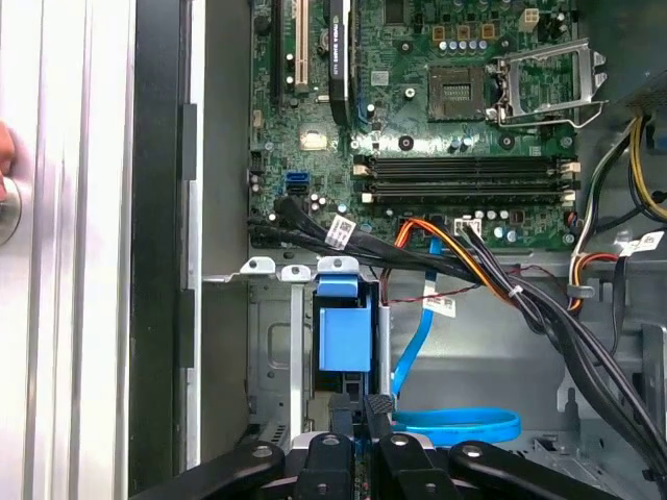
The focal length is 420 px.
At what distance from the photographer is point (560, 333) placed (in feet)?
0.759

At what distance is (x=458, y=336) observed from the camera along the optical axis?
0.324 m

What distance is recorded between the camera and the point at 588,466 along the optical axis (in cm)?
28.0

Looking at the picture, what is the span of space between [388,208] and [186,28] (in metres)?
0.178

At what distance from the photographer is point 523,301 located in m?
0.246

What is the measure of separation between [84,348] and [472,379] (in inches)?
12.66

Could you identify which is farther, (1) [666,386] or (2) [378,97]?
(2) [378,97]

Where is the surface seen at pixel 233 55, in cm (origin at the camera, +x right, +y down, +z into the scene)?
(-6.6, -13.5, 27.9)

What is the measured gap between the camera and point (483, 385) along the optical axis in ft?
1.052

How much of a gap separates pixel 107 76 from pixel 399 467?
0.391 metres

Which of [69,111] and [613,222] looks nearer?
[613,222]

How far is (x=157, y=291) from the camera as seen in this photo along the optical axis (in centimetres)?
16.2

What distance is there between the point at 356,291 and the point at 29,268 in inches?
12.88

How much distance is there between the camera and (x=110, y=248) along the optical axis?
350 millimetres

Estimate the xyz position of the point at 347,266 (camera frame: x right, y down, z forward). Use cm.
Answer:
(0.7, 0.5, 17.3)

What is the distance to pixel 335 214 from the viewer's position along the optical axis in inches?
12.40

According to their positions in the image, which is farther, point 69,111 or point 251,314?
point 69,111

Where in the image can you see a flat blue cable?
(460, 425)
